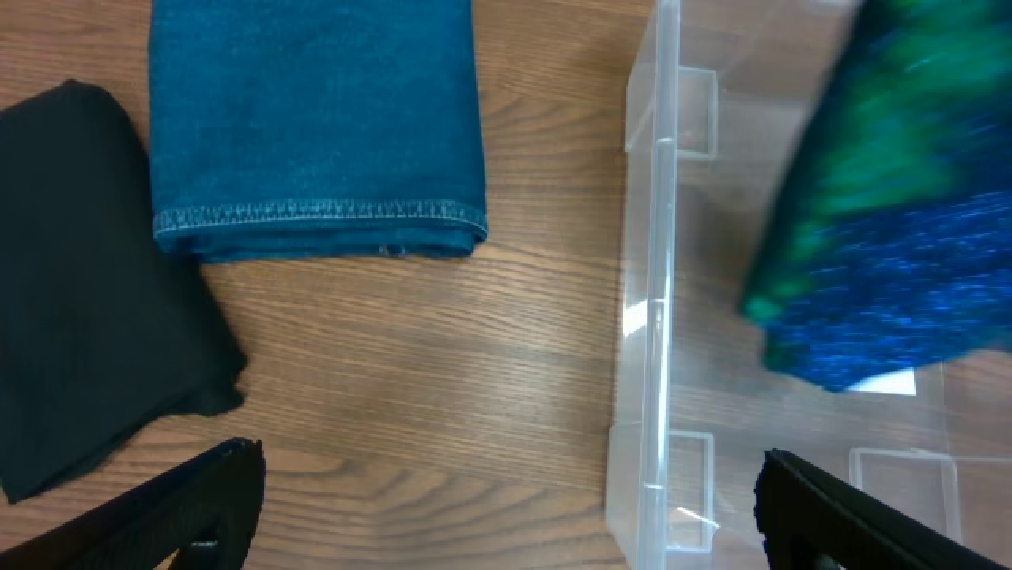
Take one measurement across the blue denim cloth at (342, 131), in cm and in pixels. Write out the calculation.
Real size ≈ 20.5 cm
Endpoints: (152, 131), (479, 131)
Size in the image = 479 - 152 = 327 px
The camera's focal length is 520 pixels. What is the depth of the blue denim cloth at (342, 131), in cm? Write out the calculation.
Depth = focal length × real size / size in the image = 520 × 20.5 / 327 = 32.6 cm
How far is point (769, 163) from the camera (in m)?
0.395
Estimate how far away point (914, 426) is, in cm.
36.1
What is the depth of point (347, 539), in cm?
32.7
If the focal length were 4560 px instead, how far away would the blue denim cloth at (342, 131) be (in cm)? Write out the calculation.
Depth = focal length × real size / size in the image = 4560 × 20.5 / 327 = 285.9 cm
